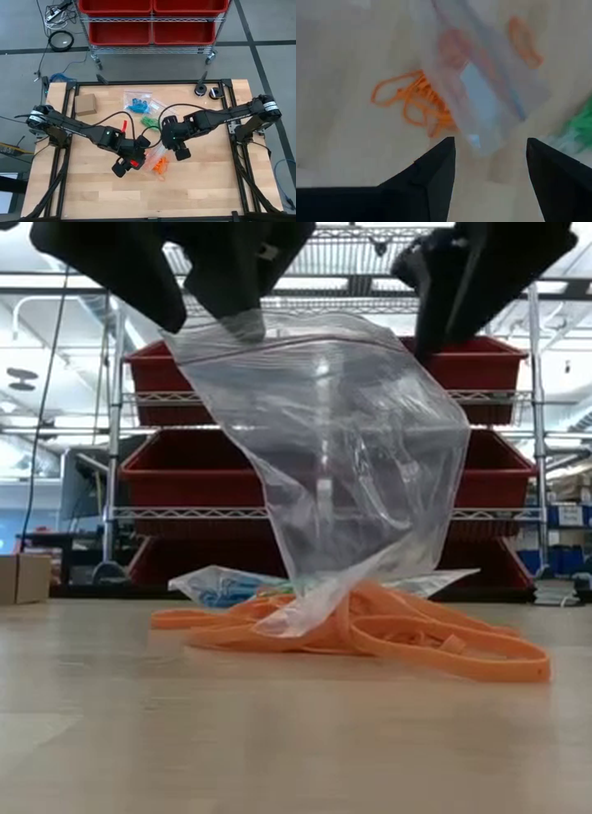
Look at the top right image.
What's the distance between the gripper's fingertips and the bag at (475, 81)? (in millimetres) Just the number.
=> 175
